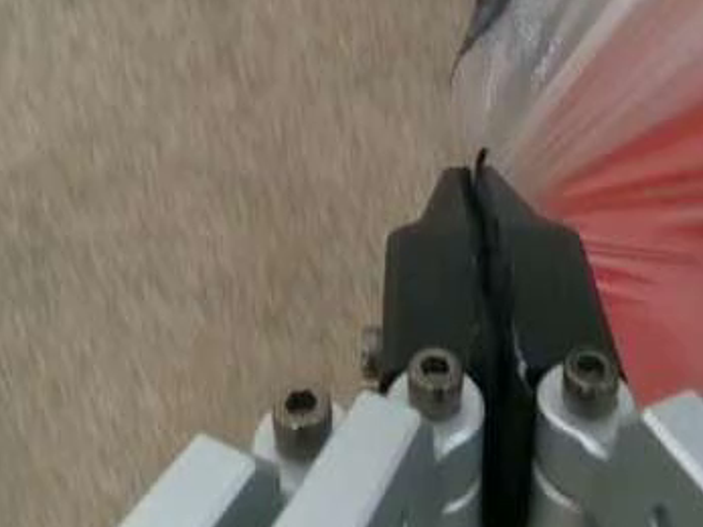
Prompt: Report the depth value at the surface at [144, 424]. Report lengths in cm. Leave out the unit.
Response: 33.5

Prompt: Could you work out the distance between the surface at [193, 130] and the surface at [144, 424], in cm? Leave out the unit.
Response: 12.3

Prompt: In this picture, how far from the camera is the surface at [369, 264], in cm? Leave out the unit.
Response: 36.7

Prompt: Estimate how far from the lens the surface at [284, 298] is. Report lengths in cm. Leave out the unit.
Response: 35.7

